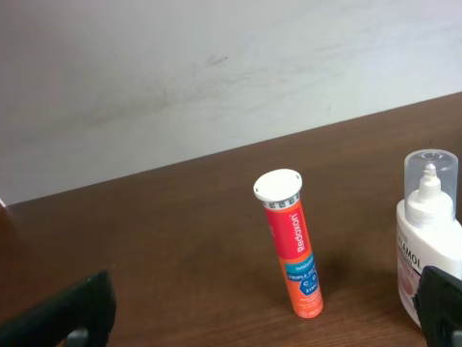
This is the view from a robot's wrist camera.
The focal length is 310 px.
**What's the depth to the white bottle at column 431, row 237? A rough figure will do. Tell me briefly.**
Around 20 cm.

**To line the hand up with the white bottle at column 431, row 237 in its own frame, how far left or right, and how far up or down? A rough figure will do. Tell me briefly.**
You'd move 11 cm to the right and 5 cm down.

